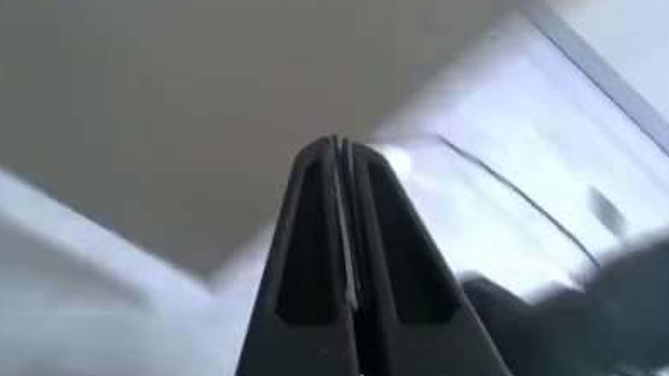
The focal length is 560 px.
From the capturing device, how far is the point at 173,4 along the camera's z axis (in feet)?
1.33

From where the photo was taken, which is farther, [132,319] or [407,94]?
[132,319]

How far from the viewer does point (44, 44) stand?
1.507ft

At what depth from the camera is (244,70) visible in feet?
1.42

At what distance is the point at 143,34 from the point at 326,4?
0.15 metres

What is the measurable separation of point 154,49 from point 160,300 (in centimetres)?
46.3

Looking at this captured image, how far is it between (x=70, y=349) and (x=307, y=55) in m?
0.52

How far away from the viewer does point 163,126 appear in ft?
1.63

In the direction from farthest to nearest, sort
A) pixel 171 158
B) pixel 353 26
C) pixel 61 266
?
pixel 61 266 > pixel 171 158 > pixel 353 26

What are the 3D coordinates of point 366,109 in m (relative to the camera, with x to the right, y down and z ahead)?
(0.024, -0.062, 0.435)

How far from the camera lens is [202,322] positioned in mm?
819

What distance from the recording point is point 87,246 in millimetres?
754

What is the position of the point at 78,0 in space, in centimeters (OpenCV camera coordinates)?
(-20.2, -14.8, 42.1)

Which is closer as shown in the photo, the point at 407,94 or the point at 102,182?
the point at 407,94

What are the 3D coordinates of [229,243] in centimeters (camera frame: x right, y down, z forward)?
(-11.9, 6.1, 61.2)

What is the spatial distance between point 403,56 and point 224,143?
18.7cm

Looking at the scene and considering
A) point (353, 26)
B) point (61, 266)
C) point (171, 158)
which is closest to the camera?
point (353, 26)

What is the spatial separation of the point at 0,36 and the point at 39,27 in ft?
0.15

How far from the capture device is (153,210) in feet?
1.96

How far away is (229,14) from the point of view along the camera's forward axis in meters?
0.40

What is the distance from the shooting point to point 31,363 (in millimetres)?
647

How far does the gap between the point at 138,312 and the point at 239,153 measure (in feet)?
1.26

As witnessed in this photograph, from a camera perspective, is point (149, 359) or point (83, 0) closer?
point (83, 0)
